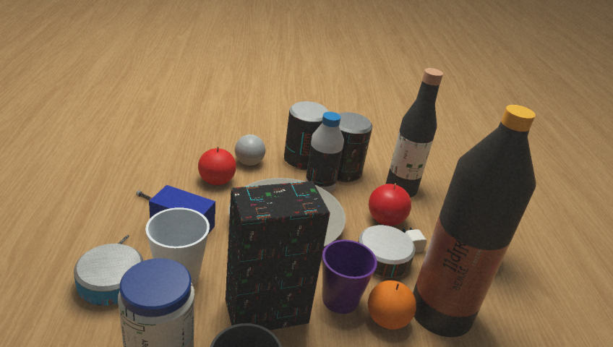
Operator: Is the spot at pixel (504,82) further away from the camera than the spot at pixel (386,255)? Return a boolean.
Robot: true
Operator: what is distance of the cup located at (179,234) to the camera
A rough figure will do.
Robot: about 70 centimeters
Operator: distance from the bottle located at (416,136) to the cup located at (179,234)? A rough figure will do.
Robot: about 42 centimeters
Operator: i need the depth for the can located at (353,145)
A rough figure will do.
Robot: about 90 centimeters
Operator: How far is the bottle located at (416,136) from where the picture was taken? A rough figure will do.
Robot: about 86 centimeters
Operator: distance from camera to the plug located at (416,239)? A rough figure will do.
Robot: about 79 centimeters
Operator: Estimate the distance from the camera to the spot at pixel (316,193). A rough figure will do.
Robot: about 59 centimeters
Operator: Depth order question: does the spot at pixel (133,329) come after the spot at pixel (173,116) going away from the camera? Return a boolean.
Robot: false
